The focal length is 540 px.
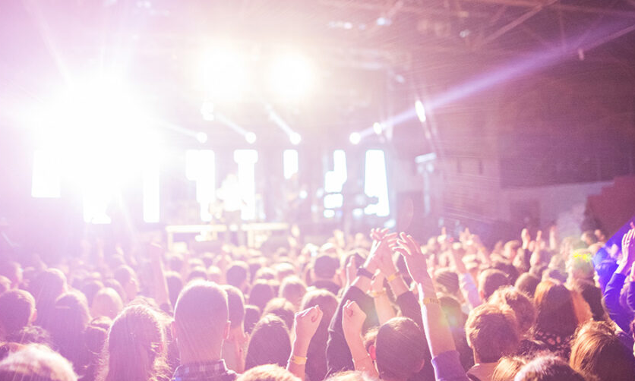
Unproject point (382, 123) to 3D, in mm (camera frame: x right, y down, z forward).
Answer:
(2012, -2077, 16683)

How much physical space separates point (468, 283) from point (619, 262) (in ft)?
4.04

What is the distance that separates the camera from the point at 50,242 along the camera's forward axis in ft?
36.1

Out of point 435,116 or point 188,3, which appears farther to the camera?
point 435,116

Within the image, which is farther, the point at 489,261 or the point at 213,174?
the point at 213,174

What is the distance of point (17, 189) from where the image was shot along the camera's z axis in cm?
1150

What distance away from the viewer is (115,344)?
7.00 ft

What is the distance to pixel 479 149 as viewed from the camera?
14.1m

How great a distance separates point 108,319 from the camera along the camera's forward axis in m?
3.19

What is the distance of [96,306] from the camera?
398cm

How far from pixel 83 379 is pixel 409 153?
52.7 feet

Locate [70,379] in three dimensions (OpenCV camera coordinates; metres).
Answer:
(-0.64, 0.49, 1.42)

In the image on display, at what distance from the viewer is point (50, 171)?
14262 millimetres

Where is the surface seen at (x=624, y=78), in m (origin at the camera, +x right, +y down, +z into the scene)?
(6.42, -2.34, 11.14)

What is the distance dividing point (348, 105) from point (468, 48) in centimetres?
674

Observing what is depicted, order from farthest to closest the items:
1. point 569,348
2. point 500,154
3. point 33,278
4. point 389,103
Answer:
point 389,103
point 500,154
point 33,278
point 569,348

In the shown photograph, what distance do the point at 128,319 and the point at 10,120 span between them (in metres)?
11.0

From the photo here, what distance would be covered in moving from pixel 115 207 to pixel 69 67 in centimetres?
337

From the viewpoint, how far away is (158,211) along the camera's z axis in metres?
20.2

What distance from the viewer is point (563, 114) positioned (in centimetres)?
1228

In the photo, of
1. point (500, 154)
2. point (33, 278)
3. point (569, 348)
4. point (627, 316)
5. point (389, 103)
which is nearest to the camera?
point (569, 348)

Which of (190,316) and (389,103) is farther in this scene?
(389,103)

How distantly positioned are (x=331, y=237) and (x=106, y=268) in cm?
937
